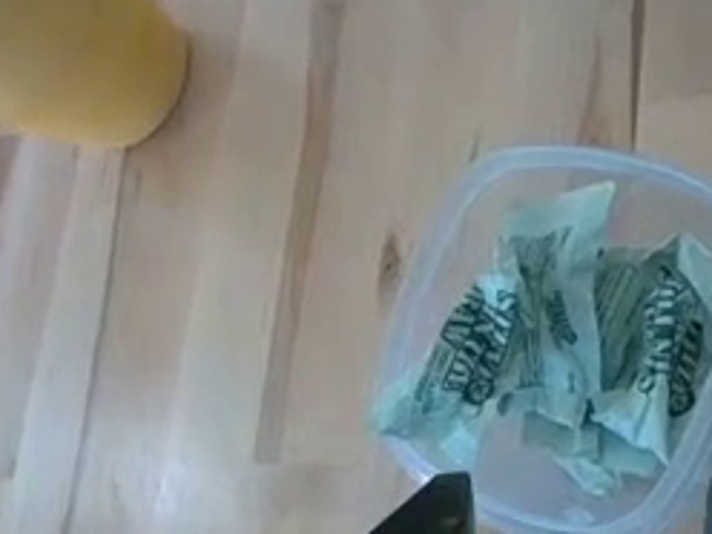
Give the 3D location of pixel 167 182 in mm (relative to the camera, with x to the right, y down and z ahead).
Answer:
(-74, -33, 396)

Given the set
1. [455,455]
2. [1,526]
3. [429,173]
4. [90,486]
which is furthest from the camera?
[1,526]

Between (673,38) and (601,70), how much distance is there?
2.3 centimetres

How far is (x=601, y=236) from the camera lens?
20.8 cm

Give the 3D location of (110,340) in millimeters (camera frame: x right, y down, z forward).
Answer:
(-95, 30, 387)

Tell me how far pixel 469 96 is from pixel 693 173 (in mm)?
90

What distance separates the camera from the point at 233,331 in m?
0.346

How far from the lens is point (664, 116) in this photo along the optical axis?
0.263 m

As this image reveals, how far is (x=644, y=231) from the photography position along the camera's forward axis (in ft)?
0.834

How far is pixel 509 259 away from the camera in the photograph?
0.220 meters

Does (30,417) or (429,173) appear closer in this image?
(429,173)

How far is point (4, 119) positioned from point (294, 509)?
0.188 meters

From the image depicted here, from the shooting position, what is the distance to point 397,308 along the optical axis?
0.290m

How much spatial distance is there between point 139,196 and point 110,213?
1.7cm

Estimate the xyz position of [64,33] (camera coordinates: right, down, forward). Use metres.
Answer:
(-0.101, -0.082, 0.358)

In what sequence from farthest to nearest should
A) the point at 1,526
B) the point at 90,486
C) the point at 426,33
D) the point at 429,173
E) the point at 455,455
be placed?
the point at 1,526, the point at 90,486, the point at 426,33, the point at 429,173, the point at 455,455

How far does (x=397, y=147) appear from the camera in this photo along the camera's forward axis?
32.4 cm

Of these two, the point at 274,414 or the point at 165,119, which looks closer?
the point at 274,414

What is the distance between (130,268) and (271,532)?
137 mm

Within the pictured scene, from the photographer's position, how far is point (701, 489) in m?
0.221

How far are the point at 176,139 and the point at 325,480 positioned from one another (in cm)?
16.9

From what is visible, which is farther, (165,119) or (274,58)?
(165,119)

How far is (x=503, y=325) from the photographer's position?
212 millimetres
